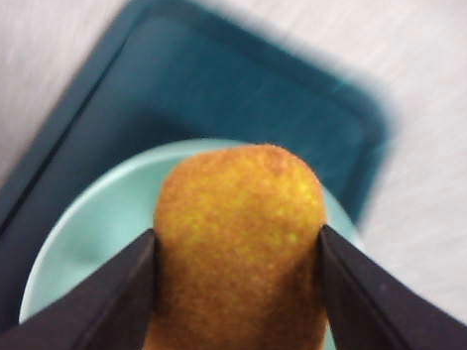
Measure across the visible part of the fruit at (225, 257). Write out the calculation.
Actual size ≈ 4.0 cm
Edge pixels: (159, 257), (316, 257)
Size in pixels = 316 − 159 = 157 px
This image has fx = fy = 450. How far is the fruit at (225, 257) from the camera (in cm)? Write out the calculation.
Depth = focal length × actual size ÷ size in pixels = 450 × 4.0 ÷ 157 = 11.5 cm
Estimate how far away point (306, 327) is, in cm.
11.2
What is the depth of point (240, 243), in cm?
11.0
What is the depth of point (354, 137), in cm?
25.5
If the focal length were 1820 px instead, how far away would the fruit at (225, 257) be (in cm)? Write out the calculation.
Depth = focal length × actual size ÷ size in pixels = 1820 × 4.0 ÷ 157 = 46.4 cm
